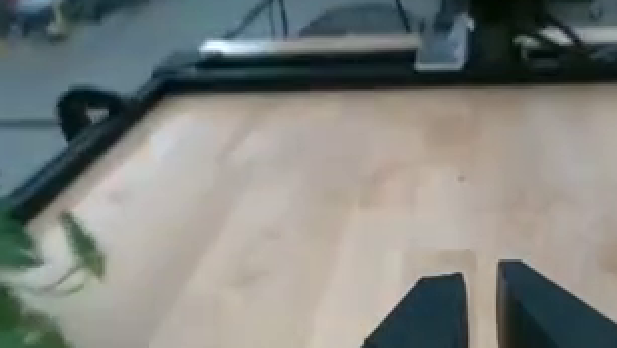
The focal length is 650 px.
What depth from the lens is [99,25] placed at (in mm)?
4224

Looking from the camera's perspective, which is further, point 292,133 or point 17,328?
point 292,133

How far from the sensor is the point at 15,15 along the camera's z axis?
14.025ft

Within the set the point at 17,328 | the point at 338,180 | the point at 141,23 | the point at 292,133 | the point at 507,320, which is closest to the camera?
the point at 507,320

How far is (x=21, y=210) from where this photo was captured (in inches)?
21.47

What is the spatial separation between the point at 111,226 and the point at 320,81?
0.945 feet

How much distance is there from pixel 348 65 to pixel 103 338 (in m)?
0.419

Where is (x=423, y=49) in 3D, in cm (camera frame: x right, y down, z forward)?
(12.7, -13.7, 70.4)

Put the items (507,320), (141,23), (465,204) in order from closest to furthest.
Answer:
(507,320)
(465,204)
(141,23)

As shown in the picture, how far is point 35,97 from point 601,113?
10.039 feet

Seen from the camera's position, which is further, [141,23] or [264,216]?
[141,23]

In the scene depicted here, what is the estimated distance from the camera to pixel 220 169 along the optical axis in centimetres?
58.6

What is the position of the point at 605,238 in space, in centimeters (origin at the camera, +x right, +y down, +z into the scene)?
(19.9, 4.3, 41.1)

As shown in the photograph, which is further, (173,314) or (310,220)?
(310,220)

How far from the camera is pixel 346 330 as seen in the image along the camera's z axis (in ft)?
1.245

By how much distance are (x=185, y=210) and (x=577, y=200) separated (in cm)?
30.3

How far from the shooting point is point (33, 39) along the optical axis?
13.539 ft

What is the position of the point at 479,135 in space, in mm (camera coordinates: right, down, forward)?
(154, -34, 568)

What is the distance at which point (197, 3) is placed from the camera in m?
4.404

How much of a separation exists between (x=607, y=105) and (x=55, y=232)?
490 mm

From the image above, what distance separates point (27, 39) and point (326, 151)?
13.131 ft

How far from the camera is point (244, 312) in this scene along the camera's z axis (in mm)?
411

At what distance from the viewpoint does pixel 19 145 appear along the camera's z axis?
9.018 ft
